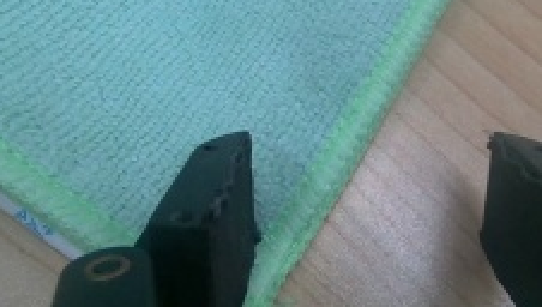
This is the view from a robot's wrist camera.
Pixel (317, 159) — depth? The z-distance from the camera to pixel (317, 159) is 4.6 in.
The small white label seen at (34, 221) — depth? The z-distance from the camera to the small white label seen at (34, 221) is 4.1 in.
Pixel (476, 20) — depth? The z-distance from the camera to pixel (476, 20) is 5.0 in.
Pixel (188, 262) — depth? The z-distance from the camera to pixel (188, 262) is 2.7 in.
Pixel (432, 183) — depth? The z-distance from the camera to pixel (432, 183) is 4.5 in.
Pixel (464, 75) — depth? The z-distance from the camera to pixel (464, 75) is 4.8 in.
